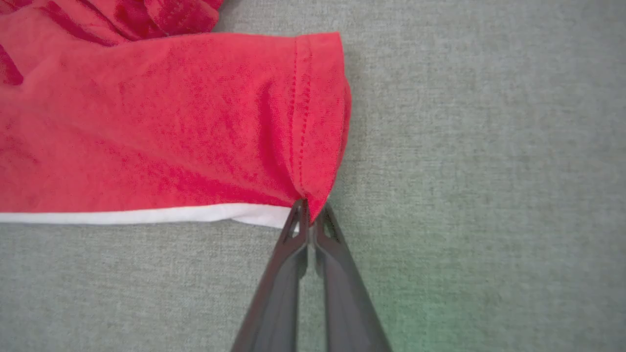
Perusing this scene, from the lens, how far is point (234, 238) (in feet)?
0.337

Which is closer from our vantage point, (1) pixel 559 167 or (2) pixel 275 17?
(1) pixel 559 167

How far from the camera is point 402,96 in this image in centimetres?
10.5

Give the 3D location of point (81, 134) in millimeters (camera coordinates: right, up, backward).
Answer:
(-108, 20, -109)

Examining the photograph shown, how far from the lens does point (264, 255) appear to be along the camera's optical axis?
0.330ft

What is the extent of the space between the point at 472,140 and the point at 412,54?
0.047 metres

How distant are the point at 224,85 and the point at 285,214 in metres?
0.059

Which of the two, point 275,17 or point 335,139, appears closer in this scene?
point 335,139

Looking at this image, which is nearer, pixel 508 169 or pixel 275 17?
pixel 508 169

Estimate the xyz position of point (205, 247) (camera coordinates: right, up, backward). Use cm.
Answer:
(-4.5, -3.1, -10.3)

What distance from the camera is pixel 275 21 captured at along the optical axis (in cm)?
11.8

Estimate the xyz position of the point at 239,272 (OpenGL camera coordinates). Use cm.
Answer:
(-3.0, -4.1, -10.1)

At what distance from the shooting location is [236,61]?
9.9 centimetres

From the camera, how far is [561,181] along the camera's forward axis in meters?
0.094

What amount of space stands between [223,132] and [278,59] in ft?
0.122

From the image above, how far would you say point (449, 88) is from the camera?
10.4cm

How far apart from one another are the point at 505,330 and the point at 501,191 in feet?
0.179

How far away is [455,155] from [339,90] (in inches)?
2.18

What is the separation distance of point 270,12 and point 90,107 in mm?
95

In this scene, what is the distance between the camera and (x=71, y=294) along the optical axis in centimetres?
10.8

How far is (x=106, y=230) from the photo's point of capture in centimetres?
10.9
